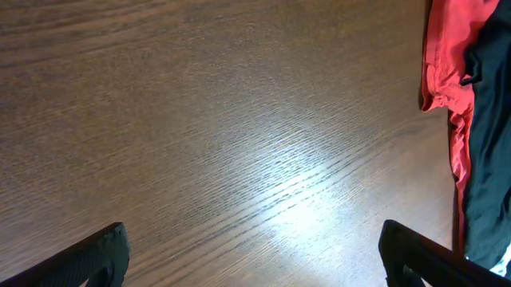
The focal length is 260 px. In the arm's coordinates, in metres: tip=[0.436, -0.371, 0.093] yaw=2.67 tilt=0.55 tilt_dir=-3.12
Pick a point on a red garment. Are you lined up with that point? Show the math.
Red garment: pixel (458, 16)
Spot straight below the gripper: (187, 166)
Offset right in the picture ≈ 0.272 m
Offset up in the picture ≈ 0.129 m
Picture right, in the arm's axes = (cos(yaw), sin(yaw)) = (cos(2.67), sin(2.67)) = (-0.891, 0.454)
Picture up, in the arm's axes = (-sin(yaw), cos(yaw)) = (-0.454, -0.891)
Move = offset right · picture right + offset up · picture up = 0.272 · (-0.891, 0.454) + 0.129 · (-0.454, -0.891) = (-0.301, 0.009) m
Goal = tip + move = (0.436, -0.371) + (-0.301, 0.009) = (0.135, -0.362) m
Length of the move = √((-0.301)² + 0.009²) = 0.301 m
Lined up (within 0.02 m)? 0.301 ≥ 0.02, so no
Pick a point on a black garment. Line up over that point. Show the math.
Black garment: pixel (489, 56)
Spot straight below the gripper: (187, 166)
Offset right in the picture ≈ 0.311 m
Offset up in the picture ≈ 0.091 m
Picture right, in the arm's axes = (cos(yaw), sin(yaw)) = (cos(2.67), sin(2.67)) = (-0.891, 0.454)
Picture up, in the arm's axes = (-sin(yaw), cos(yaw)) = (-0.454, -0.891)
Move = offset right · picture right + offset up · picture up = 0.311 · (-0.891, 0.454) + 0.091 · (-0.454, -0.891) = (-0.318, 0.060) m
Goal = tip + move = (0.436, -0.371) + (-0.318, 0.060) = (0.118, -0.311) m
Length of the move = √((-0.318)² + 0.060²) = 0.324 m
Lined up to begin with (within 0.02 m)? 0.324 ≥ 0.02, so no
